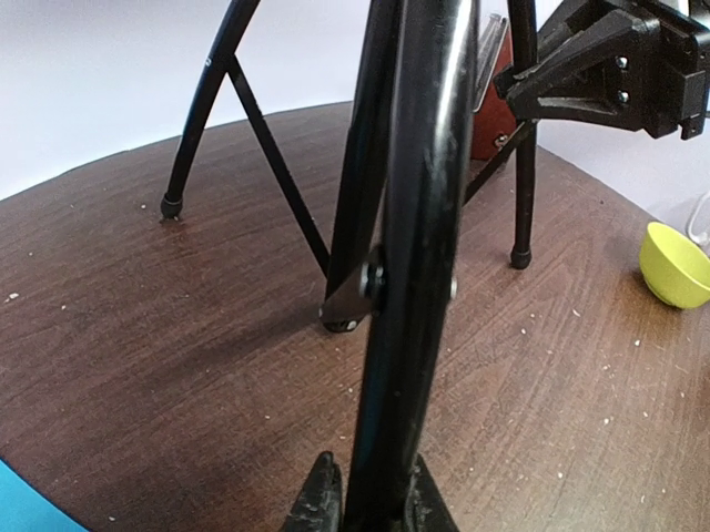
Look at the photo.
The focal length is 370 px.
(1) Along the viewing direction, how far away is pixel (609, 471)?
Solution: 17.6 centimetres
(2) Along the viewing direction, how far away is pixel (321, 382)?
Solution: 20.1 centimetres
(3) Along the viewing direction, how far away is pixel (133, 429)?
Solution: 15.7 centimetres
(4) Along the viewing direction, how far away is pixel (496, 226)?
Solution: 35.3 centimetres
